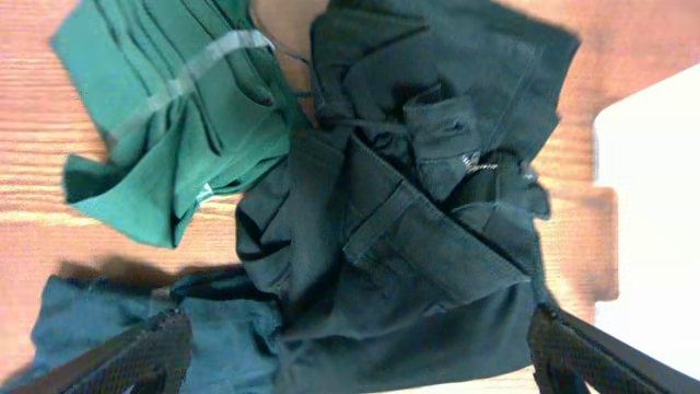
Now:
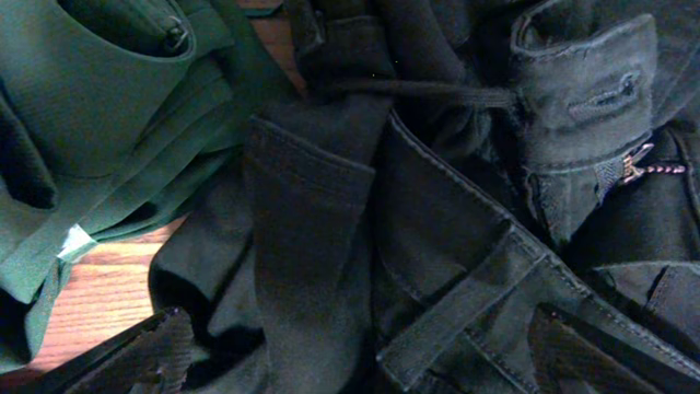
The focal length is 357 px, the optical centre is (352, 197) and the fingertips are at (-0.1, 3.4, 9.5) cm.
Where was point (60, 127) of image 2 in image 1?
[222, 127]
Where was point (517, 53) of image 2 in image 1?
[404, 109]
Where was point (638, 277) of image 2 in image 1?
[475, 216]
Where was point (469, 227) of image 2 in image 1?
[384, 181]
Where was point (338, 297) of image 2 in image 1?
[326, 215]
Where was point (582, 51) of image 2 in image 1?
[429, 109]
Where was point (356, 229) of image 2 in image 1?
[336, 181]
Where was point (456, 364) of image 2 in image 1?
[380, 251]
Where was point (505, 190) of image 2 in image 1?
[409, 172]
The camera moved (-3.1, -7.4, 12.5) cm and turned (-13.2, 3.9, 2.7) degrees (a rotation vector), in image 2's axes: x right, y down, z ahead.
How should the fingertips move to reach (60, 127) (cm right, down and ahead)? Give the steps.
Match in image 1: (222, 127)
Lens distortion: small
Corrected for the turn = (222, 127) rotated by (13.2, -3.9, -2.7) degrees = (177, 40)
Parallax in x = 177 - 60 = 117 px
Pixels from centre = 177 - 352 = -175 px
Depth = (focal length × move right - pixels from centre × move ahead) / parallax = (357 × (-3.1) - (-175) × 12.5) / 117 = (-1106.7 - (-2187.5)) / 117 = 1080.8 / 117 = 9.2 cm
Right of the camera ≈ -7.7 cm
Down from the camera ≈ -1.9 cm
Offset = (right, down, depth) - fingertips = (-7.7, -1.9, 9.2) - (-0.1, 3.4, 9.5) = (-7.6, -5.3, -0.3) cm
Would the fingertips close on that exact spot? no
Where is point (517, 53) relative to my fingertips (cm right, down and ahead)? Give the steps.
Match in image 1: (404, 109)
Lens distortion: small
Corrected for the turn = (404, 109) rotated by (13.2, -3.9, -2.7) degrees = (376, 14)
Parallax in x = 376 - 517 = -141 px
Pixels from centre = 376 - 352 = 24 px
Depth = (focal length × move right - pixels from centre × move ahead) / parallax = (357 × (-3.1) - 24 × 12.5) / (-141) = (-1106.7 - 300) / (-141) = -1406.7 / (-141) = 10.0 cm
Right of the camera = (x - centre x) × depth / focal length = (517 - 352) × 10.0 / 357 = 4.6 cm
Down from the camera = (y - centre y) × depth / focal length = (53 - 197) × 10.0 / 357 = -4.0 cm
Offset = (right, down, depth) - fingertips = (4.6, -4.0, 10.0) - (-0.1, 3.4, 9.5) = (4.7, -7.4, 0.5) cm
Would the fingertips close on that exact spot? no
